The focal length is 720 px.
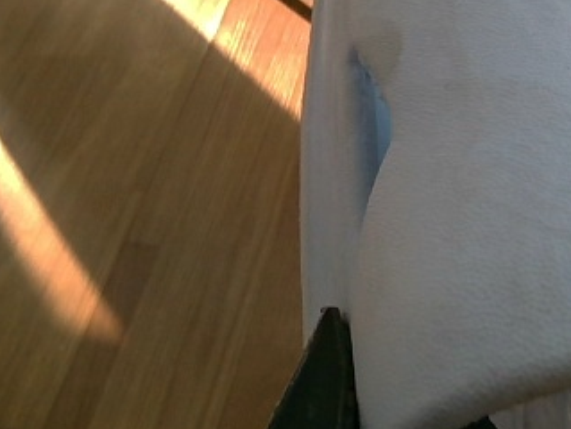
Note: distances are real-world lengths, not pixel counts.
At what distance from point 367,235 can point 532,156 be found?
0.069 feet

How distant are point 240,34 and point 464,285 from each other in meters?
0.796

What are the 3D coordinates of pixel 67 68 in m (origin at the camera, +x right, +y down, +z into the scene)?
(-0.264, -0.177, 0.864)

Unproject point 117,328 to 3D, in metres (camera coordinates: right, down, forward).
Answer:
(-0.148, 0.100, 0.641)

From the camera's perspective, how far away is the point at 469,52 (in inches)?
3.19

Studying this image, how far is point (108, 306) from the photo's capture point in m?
0.657

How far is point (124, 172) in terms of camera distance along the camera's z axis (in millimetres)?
749

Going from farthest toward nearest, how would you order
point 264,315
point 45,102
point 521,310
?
point 45,102, point 264,315, point 521,310

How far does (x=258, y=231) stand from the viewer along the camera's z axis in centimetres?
66.8

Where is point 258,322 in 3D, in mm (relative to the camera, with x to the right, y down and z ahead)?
(-22, 91, 613)

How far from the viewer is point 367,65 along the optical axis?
3.79 inches

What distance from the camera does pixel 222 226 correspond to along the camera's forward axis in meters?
0.682

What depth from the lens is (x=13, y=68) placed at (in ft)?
2.910

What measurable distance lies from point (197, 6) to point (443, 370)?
2.837 ft

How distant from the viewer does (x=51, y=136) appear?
803 millimetres

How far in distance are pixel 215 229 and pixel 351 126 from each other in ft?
1.919

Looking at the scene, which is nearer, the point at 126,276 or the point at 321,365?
the point at 321,365

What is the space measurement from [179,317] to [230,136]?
0.208 meters

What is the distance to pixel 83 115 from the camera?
0.811m

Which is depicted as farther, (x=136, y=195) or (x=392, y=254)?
(x=136, y=195)

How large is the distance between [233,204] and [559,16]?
0.616 m

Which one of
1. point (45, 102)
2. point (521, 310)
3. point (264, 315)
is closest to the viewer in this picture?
point (521, 310)
